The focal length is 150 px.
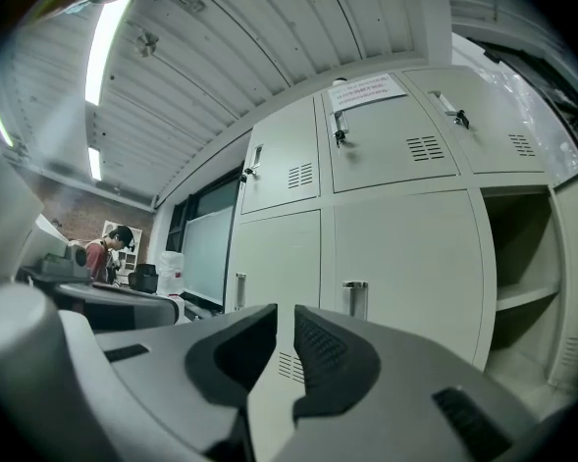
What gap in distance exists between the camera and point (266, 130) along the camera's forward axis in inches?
20.27

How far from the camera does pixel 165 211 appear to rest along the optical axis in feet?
10.051

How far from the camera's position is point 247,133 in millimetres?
1517

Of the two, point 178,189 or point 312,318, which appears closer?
point 312,318

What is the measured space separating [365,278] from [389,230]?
0.093m

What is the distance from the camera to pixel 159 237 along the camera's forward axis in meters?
2.874

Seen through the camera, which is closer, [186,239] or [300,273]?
[300,273]

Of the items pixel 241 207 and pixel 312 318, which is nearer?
pixel 312 318

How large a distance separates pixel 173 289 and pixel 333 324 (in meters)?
1.758

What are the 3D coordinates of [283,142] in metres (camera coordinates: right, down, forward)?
(-0.018, -0.287, 0.441)

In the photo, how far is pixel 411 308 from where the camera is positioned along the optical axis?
18.0cm

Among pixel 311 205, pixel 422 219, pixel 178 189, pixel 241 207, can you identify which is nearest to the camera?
pixel 422 219

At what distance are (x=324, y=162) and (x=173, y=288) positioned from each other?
172.5 centimetres

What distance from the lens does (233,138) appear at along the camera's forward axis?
1.581 m

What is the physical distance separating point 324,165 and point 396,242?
0.765 feet

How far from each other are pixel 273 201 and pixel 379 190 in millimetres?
256

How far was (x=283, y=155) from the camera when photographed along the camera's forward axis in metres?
0.422

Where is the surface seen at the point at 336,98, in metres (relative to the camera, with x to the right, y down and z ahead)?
(0.151, -0.421, 0.369)

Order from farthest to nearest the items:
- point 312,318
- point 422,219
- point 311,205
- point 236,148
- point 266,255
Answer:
1. point 236,148
2. point 266,255
3. point 311,205
4. point 422,219
5. point 312,318

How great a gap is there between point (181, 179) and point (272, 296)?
3157 mm

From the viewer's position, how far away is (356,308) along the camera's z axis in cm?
22.6

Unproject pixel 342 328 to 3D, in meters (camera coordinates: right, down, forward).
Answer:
(0.029, 0.052, 0.068)

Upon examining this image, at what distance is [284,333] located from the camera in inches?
11.15
